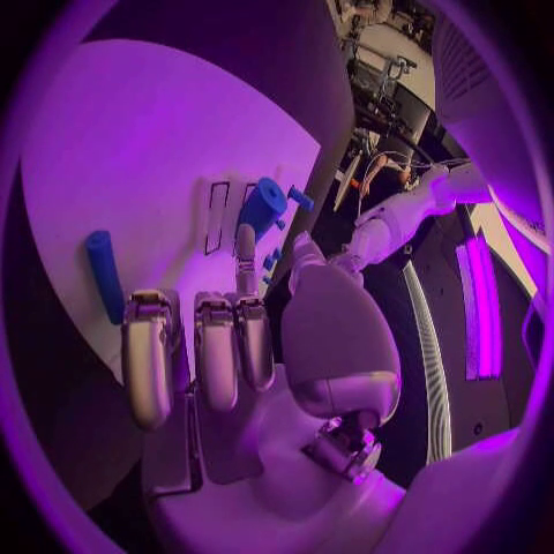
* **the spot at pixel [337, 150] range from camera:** 16.8 inches.
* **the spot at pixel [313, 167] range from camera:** 12.2 inches.
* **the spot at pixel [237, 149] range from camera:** 4.5 inches.
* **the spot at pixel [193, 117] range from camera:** 2.7 inches.
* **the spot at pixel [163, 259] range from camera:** 4.1 inches.
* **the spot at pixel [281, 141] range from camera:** 6.2 inches.
